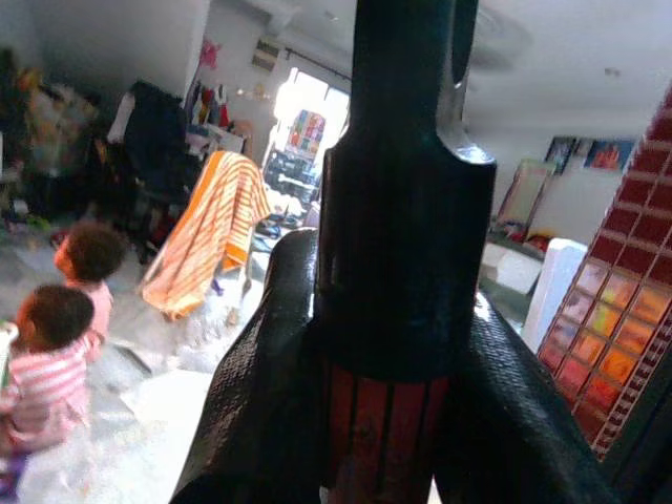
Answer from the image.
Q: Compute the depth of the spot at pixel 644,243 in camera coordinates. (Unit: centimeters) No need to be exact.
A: 62 cm
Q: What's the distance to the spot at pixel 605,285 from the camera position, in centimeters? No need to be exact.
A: 65 cm
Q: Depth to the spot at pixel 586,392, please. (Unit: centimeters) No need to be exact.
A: 61 cm
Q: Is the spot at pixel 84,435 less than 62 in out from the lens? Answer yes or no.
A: yes
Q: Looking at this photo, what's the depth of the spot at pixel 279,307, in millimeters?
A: 67 mm
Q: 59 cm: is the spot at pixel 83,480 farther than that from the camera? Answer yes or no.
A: yes
